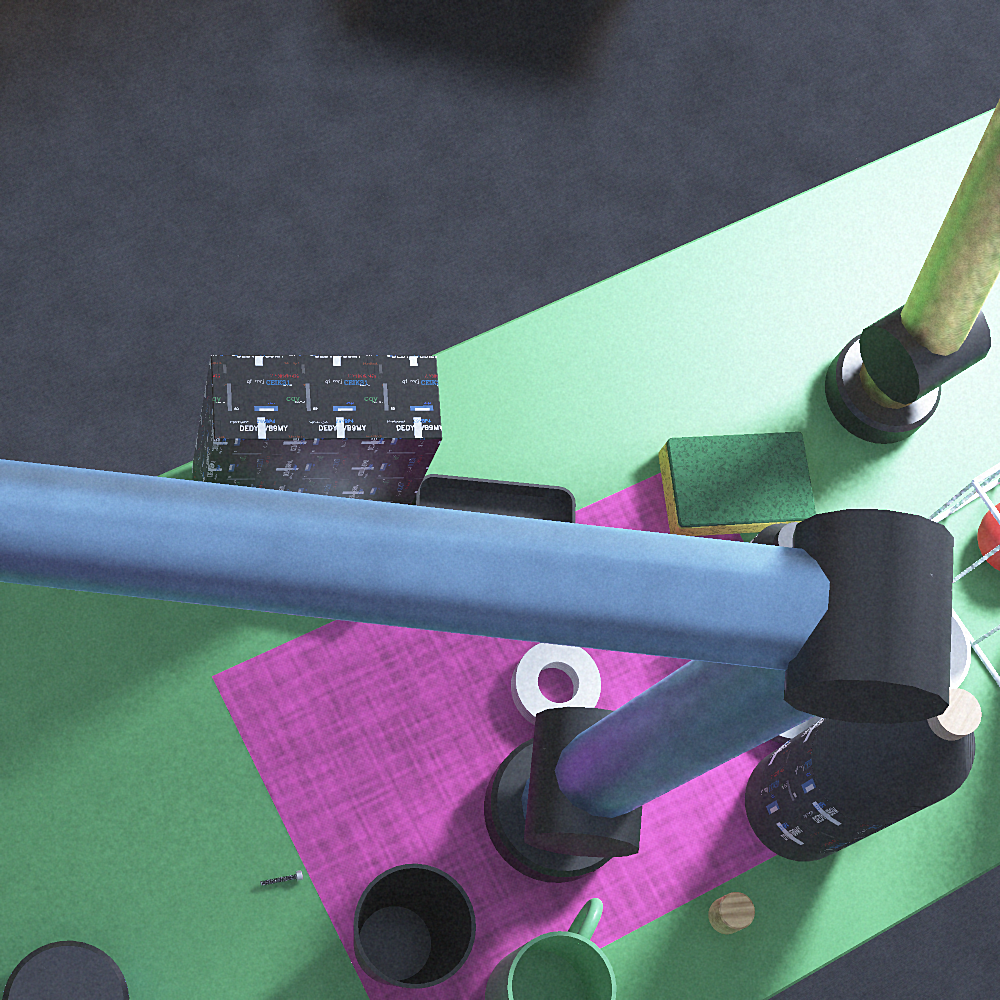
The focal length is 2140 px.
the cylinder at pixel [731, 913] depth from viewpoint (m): 1.56
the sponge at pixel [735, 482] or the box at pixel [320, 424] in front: box
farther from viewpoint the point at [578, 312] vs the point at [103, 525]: point at [578, 312]
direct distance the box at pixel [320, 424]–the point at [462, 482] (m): 0.25
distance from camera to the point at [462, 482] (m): 1.64
